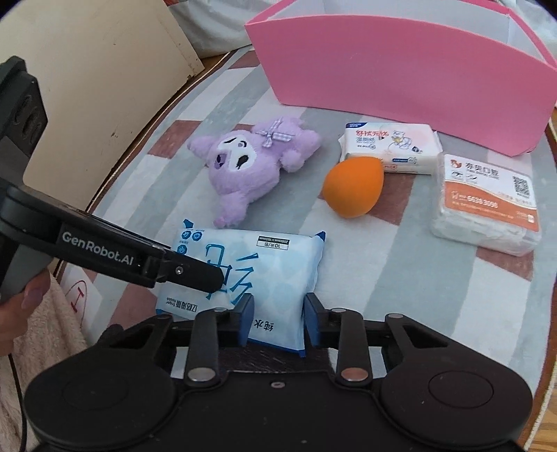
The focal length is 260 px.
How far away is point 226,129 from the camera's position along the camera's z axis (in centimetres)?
28.4

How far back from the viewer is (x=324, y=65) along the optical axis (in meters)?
0.195

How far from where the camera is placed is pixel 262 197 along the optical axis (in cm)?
22.2

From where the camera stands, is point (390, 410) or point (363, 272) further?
point (363, 272)

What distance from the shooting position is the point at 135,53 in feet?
0.949

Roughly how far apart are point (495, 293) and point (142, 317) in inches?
11.45

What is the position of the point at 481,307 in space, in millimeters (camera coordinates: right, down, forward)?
(140, 45, 131)

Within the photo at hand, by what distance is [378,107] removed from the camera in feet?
0.696

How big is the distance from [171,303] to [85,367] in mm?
134

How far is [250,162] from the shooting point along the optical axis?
196 millimetres

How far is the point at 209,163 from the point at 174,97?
281 mm

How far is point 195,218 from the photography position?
0.237 m

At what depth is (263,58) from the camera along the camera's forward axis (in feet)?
0.707

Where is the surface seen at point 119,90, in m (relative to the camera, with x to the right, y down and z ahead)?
(-0.247, -0.238, 0.301)

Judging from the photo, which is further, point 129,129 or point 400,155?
point 129,129

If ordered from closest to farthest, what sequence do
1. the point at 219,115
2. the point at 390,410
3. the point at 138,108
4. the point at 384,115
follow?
the point at 390,410 < the point at 384,115 < the point at 219,115 < the point at 138,108

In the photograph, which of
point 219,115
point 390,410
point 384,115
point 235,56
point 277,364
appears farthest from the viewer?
point 235,56

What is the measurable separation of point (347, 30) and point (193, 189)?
0.691 ft

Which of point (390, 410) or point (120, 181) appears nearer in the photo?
point (390, 410)

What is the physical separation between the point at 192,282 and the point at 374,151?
0.158 metres

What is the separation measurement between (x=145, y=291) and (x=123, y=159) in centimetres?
25.1

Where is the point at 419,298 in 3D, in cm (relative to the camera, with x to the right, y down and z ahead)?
(9.5, 3.8, 15.0)

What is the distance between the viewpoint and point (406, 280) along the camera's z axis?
0.158m
